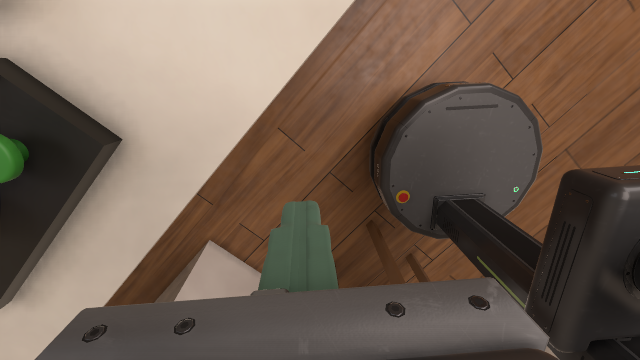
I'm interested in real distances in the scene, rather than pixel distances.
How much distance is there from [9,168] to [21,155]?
0.66 inches

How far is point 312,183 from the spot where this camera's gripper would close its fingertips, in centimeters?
101.6

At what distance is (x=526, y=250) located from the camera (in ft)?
2.175

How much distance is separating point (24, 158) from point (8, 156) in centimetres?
3.6

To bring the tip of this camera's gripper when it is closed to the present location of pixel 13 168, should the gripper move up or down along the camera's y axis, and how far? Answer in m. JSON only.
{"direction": "up", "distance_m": 0.033}

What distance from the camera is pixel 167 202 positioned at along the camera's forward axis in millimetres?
382

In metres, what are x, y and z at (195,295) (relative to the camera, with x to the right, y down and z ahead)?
(-0.445, 0.413, 0.979)

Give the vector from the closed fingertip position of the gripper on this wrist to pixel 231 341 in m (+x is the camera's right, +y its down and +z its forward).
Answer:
(-0.009, 0.014, -0.102)

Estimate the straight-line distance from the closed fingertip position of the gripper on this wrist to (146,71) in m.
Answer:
0.293

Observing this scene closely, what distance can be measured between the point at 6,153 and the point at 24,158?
0.120 ft

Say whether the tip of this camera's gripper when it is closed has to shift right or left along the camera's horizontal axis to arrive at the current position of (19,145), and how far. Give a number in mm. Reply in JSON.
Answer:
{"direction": "left", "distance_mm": 326}

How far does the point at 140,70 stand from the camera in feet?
1.056

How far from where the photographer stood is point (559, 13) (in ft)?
3.273

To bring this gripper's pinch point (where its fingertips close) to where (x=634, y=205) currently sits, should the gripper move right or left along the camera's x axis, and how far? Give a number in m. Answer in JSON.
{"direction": "right", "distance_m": 0.412}

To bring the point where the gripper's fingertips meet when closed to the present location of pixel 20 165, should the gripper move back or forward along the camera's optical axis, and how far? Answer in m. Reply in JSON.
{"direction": "forward", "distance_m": 0.131}

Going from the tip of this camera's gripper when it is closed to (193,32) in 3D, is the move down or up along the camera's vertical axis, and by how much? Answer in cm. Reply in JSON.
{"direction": "up", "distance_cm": 18.9}

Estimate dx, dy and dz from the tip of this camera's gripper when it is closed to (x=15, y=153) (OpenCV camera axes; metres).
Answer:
(-0.308, -0.049, 0.124)

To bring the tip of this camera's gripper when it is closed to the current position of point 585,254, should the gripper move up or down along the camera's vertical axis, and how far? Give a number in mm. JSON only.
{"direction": "down", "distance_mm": 85}

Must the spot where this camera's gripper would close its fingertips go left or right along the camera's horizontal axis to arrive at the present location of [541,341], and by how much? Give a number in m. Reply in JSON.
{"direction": "right", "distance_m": 0.058}

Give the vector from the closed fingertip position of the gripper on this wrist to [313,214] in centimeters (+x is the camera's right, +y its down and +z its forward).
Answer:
(0.7, -0.4, -2.1)
